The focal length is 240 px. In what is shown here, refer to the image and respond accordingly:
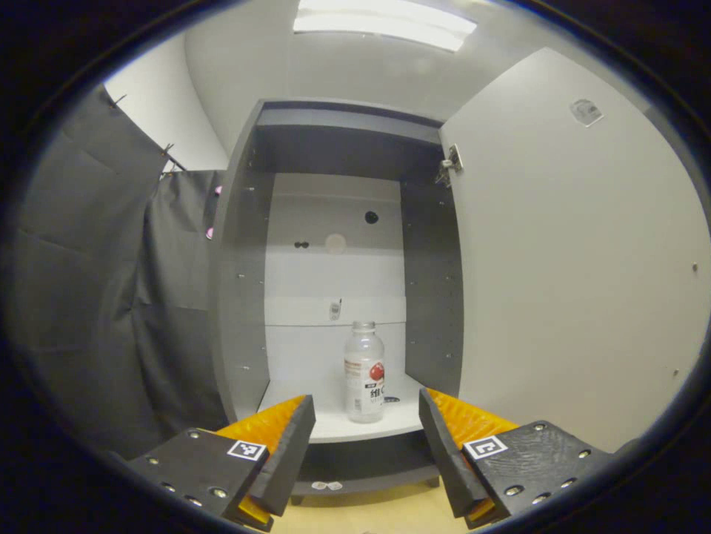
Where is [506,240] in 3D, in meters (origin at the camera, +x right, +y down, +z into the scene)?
(0.207, -0.042, 0.275)

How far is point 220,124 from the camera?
2018 mm

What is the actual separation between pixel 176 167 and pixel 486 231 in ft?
5.74

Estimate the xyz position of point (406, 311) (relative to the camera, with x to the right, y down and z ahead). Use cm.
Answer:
(14.1, 13.9, 62.5)

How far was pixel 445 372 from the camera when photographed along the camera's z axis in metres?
0.41

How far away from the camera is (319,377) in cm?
56.5

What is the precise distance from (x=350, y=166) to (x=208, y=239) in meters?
0.85

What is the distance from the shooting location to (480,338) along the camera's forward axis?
0.31 meters

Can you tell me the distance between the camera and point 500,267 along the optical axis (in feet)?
0.94

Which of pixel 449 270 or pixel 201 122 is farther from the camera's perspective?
pixel 201 122

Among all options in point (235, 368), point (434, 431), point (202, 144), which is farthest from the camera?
point (202, 144)

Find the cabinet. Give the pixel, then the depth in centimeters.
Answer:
[337,141], 44.2 centimeters

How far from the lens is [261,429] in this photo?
0.10 m

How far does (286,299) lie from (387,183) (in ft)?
1.66

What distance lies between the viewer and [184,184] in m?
1.04

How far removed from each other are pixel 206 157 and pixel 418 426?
10.152 feet

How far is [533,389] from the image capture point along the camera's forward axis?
0.19 metres

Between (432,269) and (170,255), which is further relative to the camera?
(170,255)
